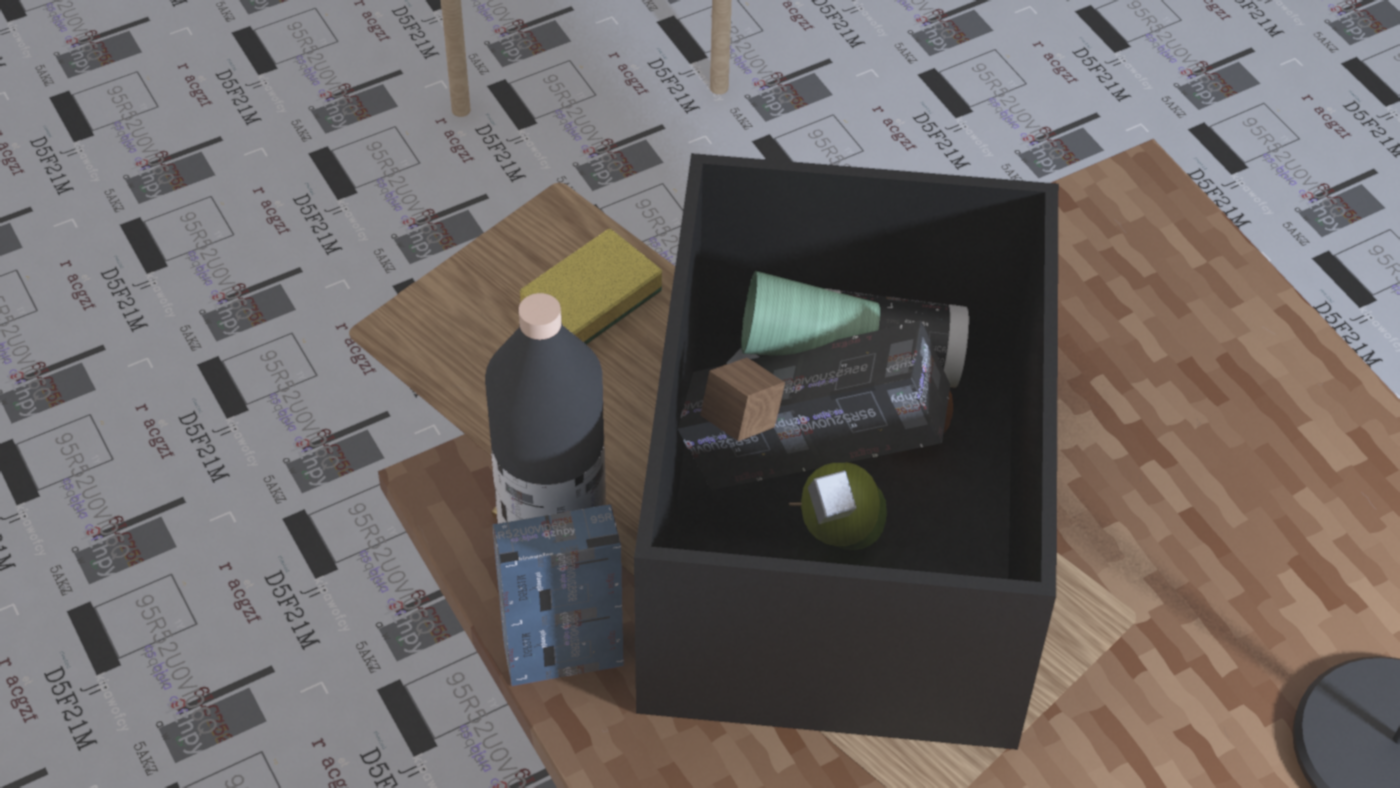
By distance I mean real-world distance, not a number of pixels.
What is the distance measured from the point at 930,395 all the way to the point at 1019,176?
1.561 m

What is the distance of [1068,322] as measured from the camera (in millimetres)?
2071

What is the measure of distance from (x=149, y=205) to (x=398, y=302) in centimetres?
128.5

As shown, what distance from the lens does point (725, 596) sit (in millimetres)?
1671

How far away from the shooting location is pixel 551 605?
5.746ft

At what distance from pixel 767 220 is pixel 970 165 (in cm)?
143.6

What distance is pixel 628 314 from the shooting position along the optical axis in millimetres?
2066

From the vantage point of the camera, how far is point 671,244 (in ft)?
10.534

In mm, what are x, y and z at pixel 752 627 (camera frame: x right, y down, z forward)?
(39, 172, 1700)

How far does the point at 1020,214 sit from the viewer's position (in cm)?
189.1

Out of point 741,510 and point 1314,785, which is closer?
point 1314,785

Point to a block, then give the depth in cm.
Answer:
(742, 399), 176.7 cm

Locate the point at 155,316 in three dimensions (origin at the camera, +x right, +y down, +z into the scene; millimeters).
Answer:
(-735, -105, 3117)

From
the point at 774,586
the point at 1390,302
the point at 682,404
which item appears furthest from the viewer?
the point at 1390,302

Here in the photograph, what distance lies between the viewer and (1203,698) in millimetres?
1834

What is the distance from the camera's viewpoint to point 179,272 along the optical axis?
3.166 metres

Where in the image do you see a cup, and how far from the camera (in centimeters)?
(800, 316), 183.4 centimeters

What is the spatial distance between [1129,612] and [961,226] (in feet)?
1.131

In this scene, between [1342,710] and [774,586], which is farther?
[1342,710]
